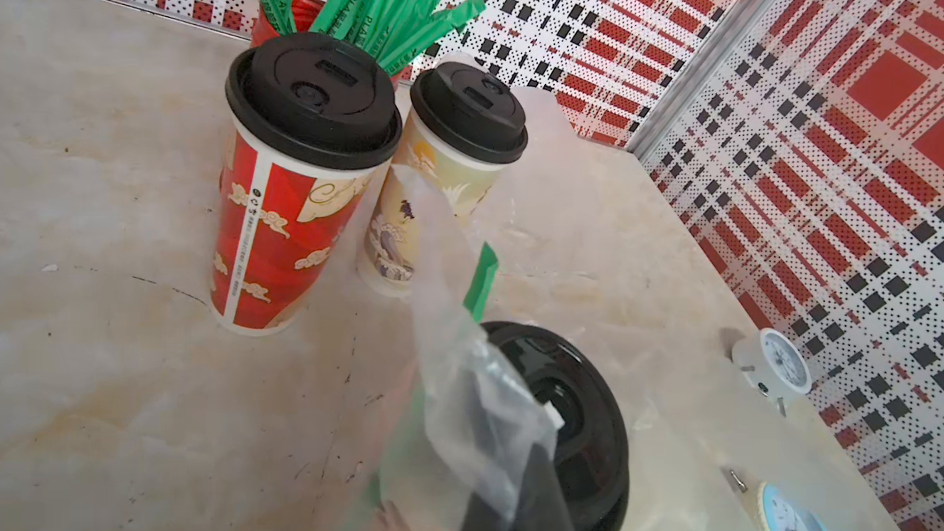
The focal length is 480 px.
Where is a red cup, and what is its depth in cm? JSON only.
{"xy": [311, 93], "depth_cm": 23.6}
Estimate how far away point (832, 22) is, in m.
0.740
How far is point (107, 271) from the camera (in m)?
0.308
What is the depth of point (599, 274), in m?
0.592
